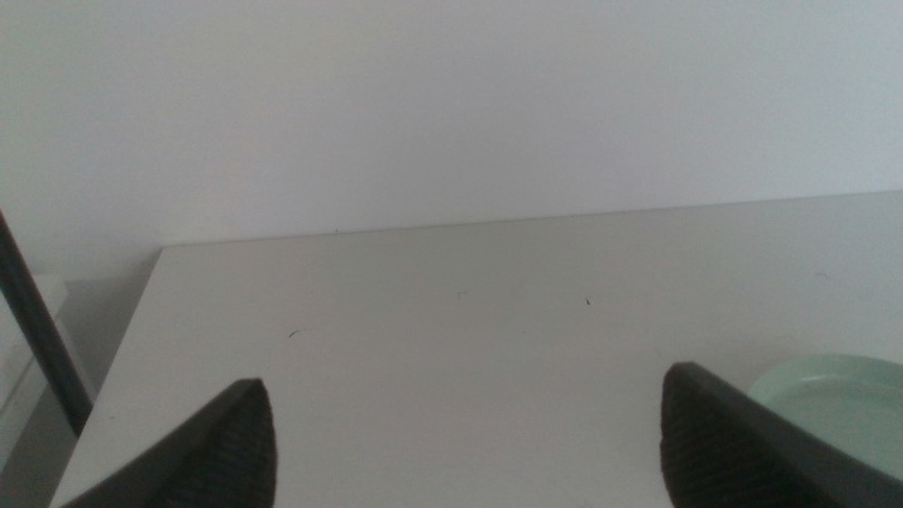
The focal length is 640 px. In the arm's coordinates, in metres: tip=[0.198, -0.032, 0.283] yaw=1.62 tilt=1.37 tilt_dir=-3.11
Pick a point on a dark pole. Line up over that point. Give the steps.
Dark pole: pixel (20, 289)
Where the gripper would land: below the picture
Gap right in the picture ≈ -0.273 m
Gap up in the picture ≈ 0.254 m
Picture right, in the arm's axes = (cos(yaw), sin(yaw)) = (cos(1.62), sin(1.62)) = (-0.049, 0.999)
Picture up, in the arm's axes = (-sin(yaw), cos(yaw)) = (-0.999, -0.049)
Move = gap right × picture right + gap up × picture up = -0.273 × (-0.049, 0.999) + 0.254 × (-0.999, -0.049) = (-0.240, -0.285) m
Target = tip + move = (0.198, -0.032) + (-0.240, -0.285) = (-0.042, -0.317) m
Distance to move = √((-0.240)² + (-0.285)²) = 0.373 m
Lined up already (within 0.02 m)? 0.373 ≥ 0.02, so no
